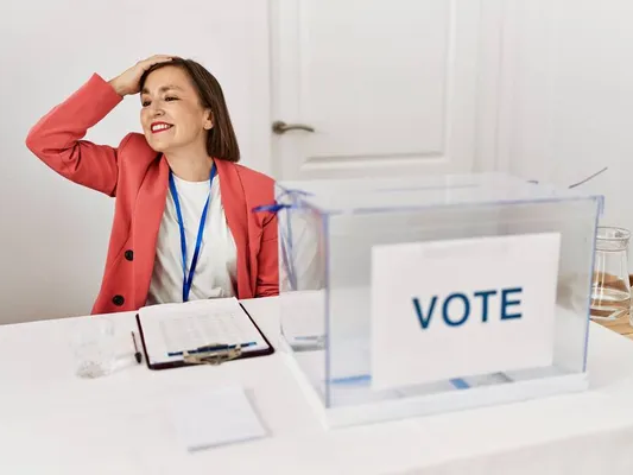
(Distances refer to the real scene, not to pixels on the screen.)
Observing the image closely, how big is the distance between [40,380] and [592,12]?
260 centimetres

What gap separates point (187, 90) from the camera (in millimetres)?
1582

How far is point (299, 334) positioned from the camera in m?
0.99

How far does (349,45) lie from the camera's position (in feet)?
8.82

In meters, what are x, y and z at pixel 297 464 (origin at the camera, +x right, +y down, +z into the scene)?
(-0.02, 0.25, 0.76)

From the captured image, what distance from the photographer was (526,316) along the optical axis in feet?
2.92

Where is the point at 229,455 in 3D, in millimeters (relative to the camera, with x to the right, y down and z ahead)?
(-96, 241, 777)

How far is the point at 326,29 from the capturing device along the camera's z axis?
2.64 meters

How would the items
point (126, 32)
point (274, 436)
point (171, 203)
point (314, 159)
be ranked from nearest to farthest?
point (274, 436)
point (171, 203)
point (126, 32)
point (314, 159)

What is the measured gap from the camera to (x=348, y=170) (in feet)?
9.12

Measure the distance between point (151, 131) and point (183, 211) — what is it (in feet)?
0.63

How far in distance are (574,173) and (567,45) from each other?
1.75ft

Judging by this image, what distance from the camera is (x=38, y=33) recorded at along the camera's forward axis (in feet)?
7.38

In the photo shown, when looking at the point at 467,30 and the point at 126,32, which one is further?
the point at 467,30

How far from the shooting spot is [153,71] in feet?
5.21

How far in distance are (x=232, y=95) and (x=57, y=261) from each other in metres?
0.82

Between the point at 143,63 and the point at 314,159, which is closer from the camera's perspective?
the point at 143,63

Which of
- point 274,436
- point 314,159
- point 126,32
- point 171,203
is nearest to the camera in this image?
point 274,436

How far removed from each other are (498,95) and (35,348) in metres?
2.34

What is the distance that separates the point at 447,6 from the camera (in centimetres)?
282

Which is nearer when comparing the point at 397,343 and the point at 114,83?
the point at 397,343

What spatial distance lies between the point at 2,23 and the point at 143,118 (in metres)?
0.95

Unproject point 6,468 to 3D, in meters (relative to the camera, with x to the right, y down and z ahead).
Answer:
(-0.33, 0.25, 0.76)
